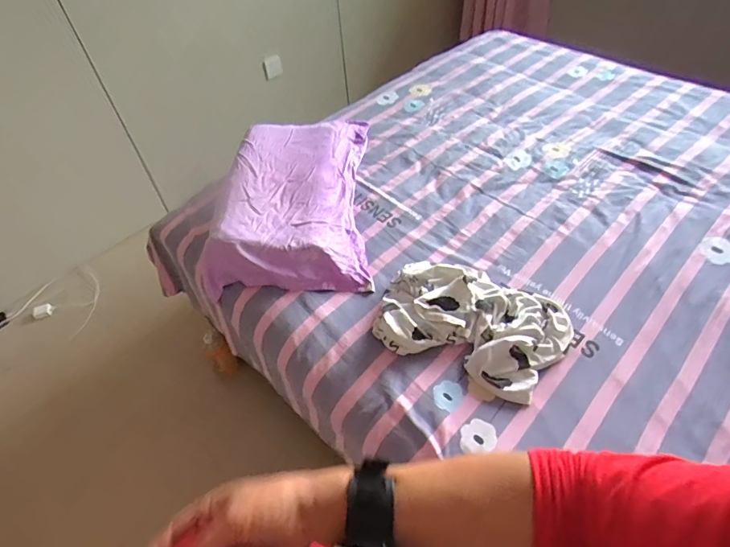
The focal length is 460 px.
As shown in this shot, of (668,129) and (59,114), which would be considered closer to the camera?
(668,129)

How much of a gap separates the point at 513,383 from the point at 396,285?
1.101ft

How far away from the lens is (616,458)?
338 mm

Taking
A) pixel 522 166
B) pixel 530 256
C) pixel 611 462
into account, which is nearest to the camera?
pixel 611 462

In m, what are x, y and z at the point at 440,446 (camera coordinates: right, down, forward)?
(0.142, 0.324, 0.856)

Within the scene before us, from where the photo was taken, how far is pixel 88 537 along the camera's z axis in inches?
73.94

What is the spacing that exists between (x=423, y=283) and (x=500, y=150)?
23.40 inches

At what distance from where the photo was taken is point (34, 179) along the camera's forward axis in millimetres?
1685

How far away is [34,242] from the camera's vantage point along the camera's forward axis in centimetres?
173.7

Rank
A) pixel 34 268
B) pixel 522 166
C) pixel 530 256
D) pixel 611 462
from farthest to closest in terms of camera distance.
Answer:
pixel 34 268
pixel 522 166
pixel 530 256
pixel 611 462

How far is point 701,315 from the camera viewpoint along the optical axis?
102.4cm

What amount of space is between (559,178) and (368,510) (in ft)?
3.917

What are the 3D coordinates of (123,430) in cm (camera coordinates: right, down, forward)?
(-102.3, 66.5, 194.0)

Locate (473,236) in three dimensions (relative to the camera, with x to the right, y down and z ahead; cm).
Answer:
(28.4, -9.8, 120.6)

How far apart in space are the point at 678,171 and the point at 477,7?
4.350 ft

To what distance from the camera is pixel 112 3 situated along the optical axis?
1646 millimetres

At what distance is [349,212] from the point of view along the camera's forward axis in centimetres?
123.5

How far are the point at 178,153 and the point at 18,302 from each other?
0.862 metres

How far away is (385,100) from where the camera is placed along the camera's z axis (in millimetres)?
1583

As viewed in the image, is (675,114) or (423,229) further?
(675,114)

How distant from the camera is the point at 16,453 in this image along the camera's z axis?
177.0 centimetres

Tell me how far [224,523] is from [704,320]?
3.639 ft
